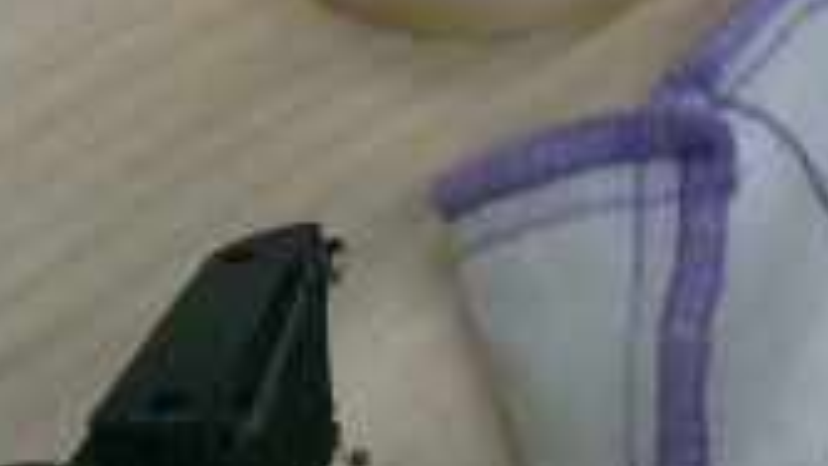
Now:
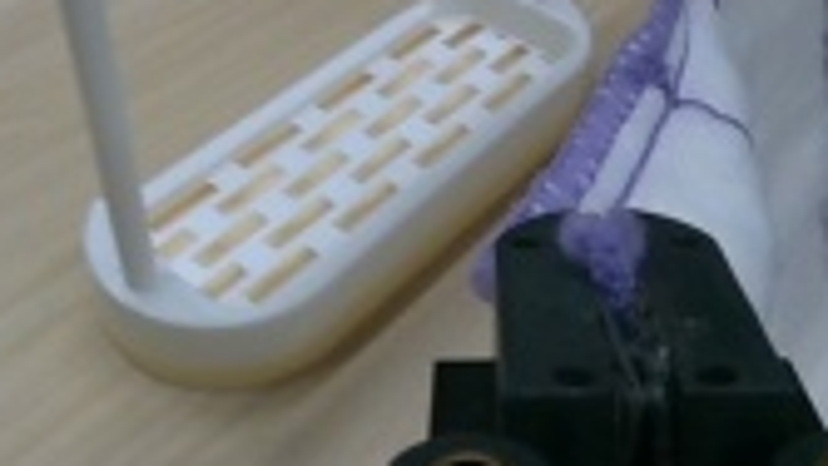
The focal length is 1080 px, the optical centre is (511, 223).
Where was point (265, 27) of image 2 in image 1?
out of view
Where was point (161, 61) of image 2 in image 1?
out of view
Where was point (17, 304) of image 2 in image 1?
out of view
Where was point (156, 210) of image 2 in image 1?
out of view
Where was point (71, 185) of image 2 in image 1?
out of view
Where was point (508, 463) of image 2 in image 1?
on the gripper
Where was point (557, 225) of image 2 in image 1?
moved
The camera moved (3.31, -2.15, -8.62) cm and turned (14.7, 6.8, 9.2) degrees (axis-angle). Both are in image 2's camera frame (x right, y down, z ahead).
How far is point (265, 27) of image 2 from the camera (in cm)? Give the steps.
In image 1: out of view, so can't triangulate
Estimated depth ≈ 35.5 cm
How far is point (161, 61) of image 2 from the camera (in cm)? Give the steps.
In image 1: out of view, so can't triangulate
Estimated depth ≈ 33.7 cm
